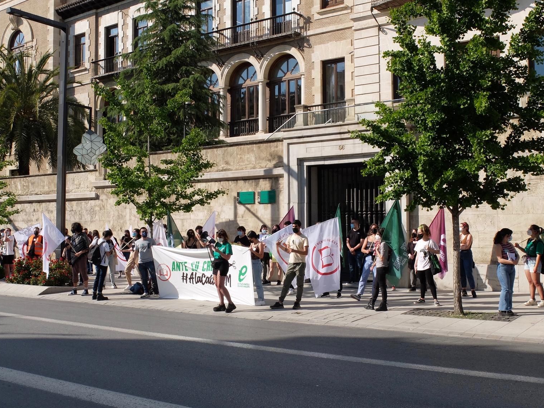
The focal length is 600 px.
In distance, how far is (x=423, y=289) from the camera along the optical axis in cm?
1333

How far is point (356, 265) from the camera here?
16.7 meters

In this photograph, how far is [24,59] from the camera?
1451 inches

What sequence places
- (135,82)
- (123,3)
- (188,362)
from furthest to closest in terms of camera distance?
(123,3)
(135,82)
(188,362)

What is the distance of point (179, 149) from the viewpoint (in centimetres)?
1684

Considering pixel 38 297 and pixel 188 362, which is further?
pixel 38 297

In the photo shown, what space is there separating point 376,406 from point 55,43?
1404 inches

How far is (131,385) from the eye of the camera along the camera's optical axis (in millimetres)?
6218

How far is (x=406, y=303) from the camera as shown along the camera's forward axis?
1334 cm

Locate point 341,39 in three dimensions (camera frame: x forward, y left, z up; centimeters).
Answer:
(2478, -286, 682)

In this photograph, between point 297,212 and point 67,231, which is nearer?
point 297,212

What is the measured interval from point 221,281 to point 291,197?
22.2ft

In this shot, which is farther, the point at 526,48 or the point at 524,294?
the point at 524,294

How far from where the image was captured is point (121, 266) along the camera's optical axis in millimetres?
18963

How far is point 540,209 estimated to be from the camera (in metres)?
14.8

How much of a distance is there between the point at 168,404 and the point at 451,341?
5.08 metres

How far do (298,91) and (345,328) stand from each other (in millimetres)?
18036

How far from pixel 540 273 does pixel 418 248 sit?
2.43 m

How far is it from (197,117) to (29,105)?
1019cm

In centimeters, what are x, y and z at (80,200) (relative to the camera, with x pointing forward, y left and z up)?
(2427, 785, 15)

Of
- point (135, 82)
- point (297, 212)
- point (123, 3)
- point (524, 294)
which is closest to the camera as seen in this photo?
point (524, 294)

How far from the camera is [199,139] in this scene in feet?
56.2

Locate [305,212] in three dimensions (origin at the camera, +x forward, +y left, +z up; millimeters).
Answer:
(18366, -1034, -264)
